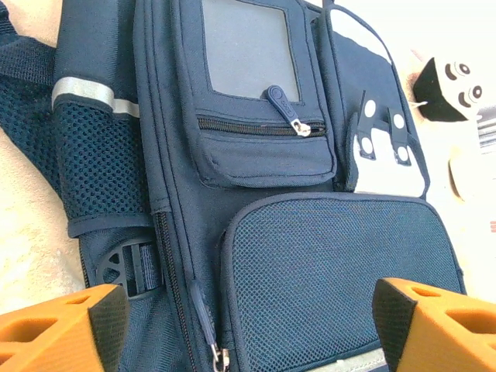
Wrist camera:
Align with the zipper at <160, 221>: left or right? Left
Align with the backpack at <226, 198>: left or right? Left
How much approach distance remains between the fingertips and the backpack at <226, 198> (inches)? Around 3.7 in
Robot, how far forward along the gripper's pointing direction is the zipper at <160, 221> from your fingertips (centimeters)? Around 7.1 cm
